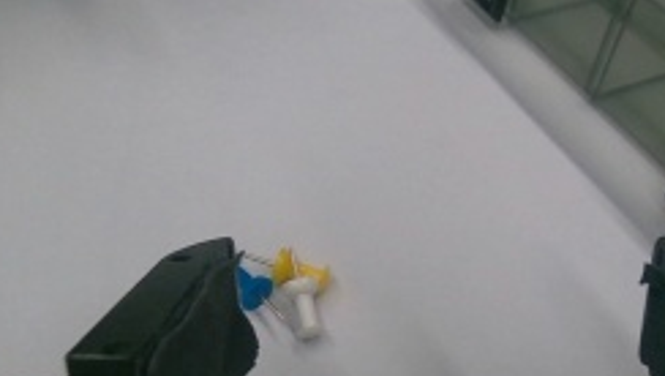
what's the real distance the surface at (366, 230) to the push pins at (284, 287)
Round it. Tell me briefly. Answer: About 3 cm.
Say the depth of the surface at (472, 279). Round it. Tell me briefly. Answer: 15 cm, roughly.
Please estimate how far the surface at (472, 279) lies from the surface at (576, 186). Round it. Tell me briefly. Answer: approx 5 cm
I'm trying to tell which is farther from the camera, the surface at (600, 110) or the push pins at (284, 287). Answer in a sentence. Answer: The farther one is the surface at (600, 110).
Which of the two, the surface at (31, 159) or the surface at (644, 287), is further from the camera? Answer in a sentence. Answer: That would be the surface at (31, 159).
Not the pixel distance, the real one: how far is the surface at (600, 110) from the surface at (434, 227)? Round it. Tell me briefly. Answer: Just about 7 cm.
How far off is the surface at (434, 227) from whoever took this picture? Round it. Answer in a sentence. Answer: It's about 16 cm away.
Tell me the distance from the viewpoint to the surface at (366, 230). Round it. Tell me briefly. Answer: About 16 cm.
